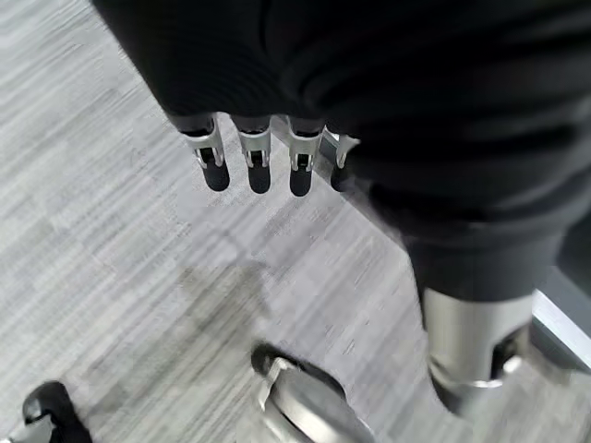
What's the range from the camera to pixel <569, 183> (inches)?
1.5
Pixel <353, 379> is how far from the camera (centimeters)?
57.0
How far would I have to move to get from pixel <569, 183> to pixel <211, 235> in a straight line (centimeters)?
58.8
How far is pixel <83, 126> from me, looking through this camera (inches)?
23.1
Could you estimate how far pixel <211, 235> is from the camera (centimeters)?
58.3
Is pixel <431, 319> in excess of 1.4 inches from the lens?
yes
